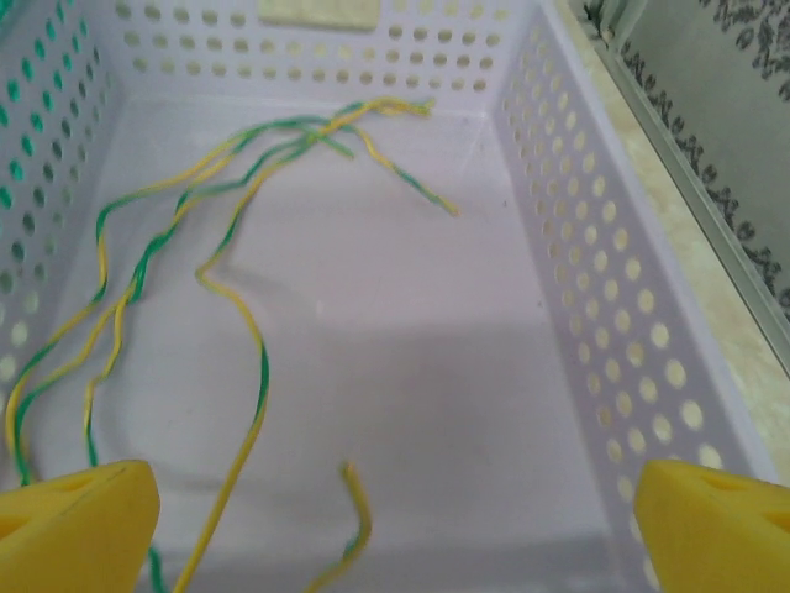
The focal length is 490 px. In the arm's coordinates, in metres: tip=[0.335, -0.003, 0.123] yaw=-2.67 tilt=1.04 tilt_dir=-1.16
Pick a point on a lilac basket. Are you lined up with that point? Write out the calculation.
Lilac basket: at (580, 284)
Going straight down, the gripper lands at: (365, 552)
Error right in the picture ~ 0.094 m
Error up in the picture ~ 0.108 m
Picture right, in the arm's axes = (cos(yaw), sin(yaw)) = (cos(-2.67), sin(-2.67)) = (-0.891, -0.454)
Picture up, in the arm's axes = (-sin(yaw), cos(yaw)) = (0.454, -0.891)
Move = error right * picture right + error up * picture up = 0.094 * (-0.891, -0.454) + 0.108 * (0.454, -0.891) = (-0.035, -0.139) m
Goal = tip + move = (0.335, -0.003) + (-0.035, -0.139) = (0.300, -0.142) m
Length of the move = sqrt((-0.035)**2 + (-0.139)**2) = 0.143 m
Lined up (within 0.02 m)? 0.143 >= 0.02, so no
